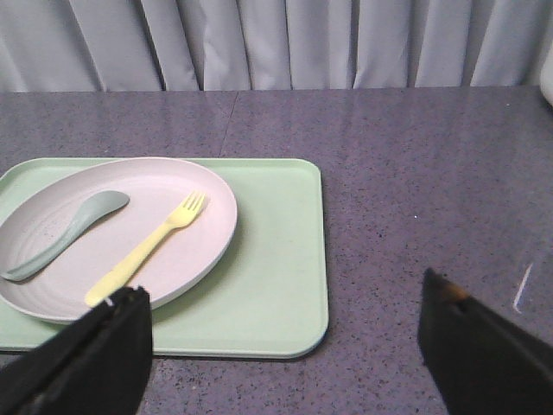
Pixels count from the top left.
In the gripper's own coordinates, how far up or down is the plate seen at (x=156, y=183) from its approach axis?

down by 8.4 cm

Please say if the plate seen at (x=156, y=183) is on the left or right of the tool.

left

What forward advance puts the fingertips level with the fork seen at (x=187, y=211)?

31.6 cm

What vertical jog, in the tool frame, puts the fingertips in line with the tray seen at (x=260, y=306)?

down by 13.9 cm

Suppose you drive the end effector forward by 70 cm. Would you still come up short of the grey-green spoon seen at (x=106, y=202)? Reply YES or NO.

NO

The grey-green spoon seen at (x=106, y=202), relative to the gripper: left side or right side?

left

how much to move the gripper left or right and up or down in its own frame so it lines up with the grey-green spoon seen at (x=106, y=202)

left by 18.1 cm, then down by 9.2 cm

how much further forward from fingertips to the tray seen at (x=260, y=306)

20.3 cm

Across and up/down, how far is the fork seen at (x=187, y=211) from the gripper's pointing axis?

left by 9.7 cm, then down by 10.0 cm

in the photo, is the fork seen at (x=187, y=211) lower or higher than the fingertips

higher

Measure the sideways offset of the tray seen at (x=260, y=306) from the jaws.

left by 1.6 cm

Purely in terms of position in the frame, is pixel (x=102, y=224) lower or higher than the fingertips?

higher

